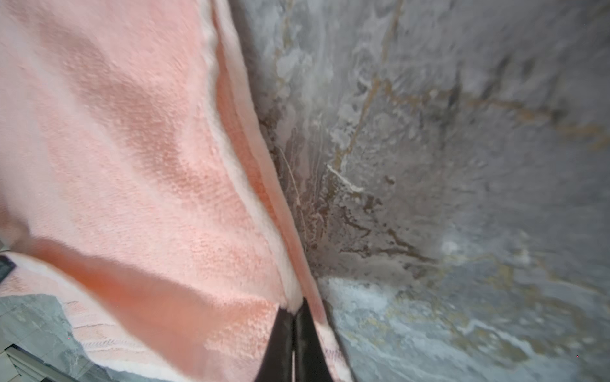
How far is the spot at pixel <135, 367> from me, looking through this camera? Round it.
7 inches

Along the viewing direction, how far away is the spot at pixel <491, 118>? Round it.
3 inches

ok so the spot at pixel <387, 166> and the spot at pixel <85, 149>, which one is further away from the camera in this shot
the spot at pixel <85, 149>

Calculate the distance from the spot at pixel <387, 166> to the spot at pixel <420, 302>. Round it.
2 inches

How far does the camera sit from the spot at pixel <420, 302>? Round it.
4 inches

